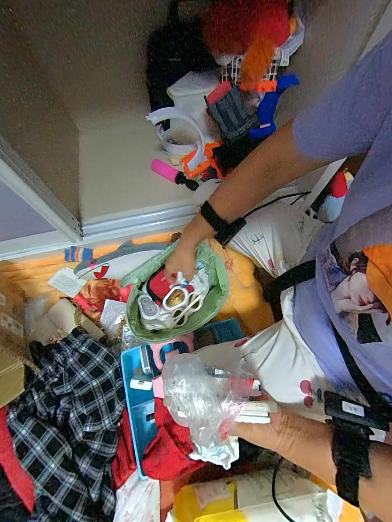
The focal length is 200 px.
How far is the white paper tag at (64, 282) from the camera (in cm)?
66.5
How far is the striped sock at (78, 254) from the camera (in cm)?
68.8
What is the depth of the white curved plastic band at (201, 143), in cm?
71.2
